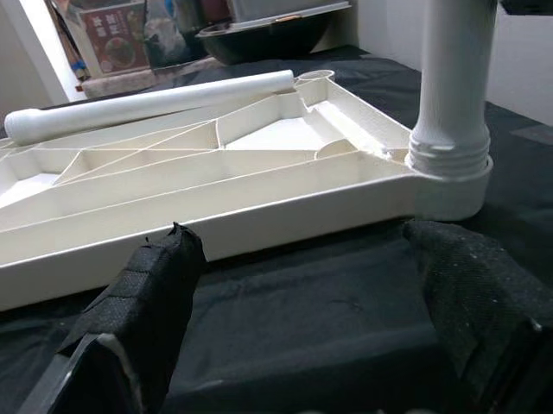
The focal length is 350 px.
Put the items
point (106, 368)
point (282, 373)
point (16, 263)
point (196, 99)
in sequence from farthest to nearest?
point (196, 99) > point (16, 263) > point (282, 373) > point (106, 368)

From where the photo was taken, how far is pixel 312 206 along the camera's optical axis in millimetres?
209

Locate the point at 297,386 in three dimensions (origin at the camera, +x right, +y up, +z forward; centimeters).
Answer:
(0.8, -7.7, 15.0)

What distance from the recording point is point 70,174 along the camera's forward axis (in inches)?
13.05

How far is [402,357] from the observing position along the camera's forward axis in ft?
0.50

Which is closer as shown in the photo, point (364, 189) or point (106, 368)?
point (106, 368)

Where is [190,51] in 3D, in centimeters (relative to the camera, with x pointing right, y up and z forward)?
(-27.0, 47.4, 107.1)

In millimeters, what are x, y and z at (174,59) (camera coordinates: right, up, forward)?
(-314, 445, 1058)

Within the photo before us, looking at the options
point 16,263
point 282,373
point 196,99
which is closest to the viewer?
point 282,373

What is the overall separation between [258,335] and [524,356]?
127 millimetres

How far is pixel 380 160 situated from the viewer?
0.23m

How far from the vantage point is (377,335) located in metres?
0.16

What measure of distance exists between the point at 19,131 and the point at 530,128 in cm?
55.7

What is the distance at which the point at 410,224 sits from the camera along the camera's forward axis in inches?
4.02

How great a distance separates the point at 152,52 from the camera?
1.04 m

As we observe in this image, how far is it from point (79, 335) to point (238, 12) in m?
0.85

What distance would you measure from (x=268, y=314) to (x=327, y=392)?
47 millimetres

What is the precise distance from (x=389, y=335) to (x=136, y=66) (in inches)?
44.89

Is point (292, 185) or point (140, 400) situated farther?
point (292, 185)

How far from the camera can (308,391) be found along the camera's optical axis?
0.15 metres

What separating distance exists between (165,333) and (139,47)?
1.16 meters

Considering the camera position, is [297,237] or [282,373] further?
[297,237]

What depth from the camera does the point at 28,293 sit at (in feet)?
0.67
